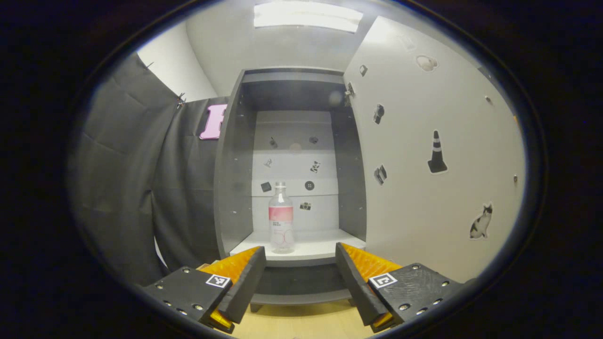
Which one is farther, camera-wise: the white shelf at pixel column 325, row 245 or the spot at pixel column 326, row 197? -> The spot at pixel column 326, row 197 is further.
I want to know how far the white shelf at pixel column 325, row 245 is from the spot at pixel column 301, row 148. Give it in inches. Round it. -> I'd say 18 inches.
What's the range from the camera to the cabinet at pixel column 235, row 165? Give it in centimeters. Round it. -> Approximately 42 centimeters.
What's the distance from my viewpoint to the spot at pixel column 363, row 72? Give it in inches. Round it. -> That's 11 inches.
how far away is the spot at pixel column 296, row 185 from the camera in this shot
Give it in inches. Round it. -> It's 25 inches away.
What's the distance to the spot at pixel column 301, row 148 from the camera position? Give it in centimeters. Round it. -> Its depth is about 67 centimeters.
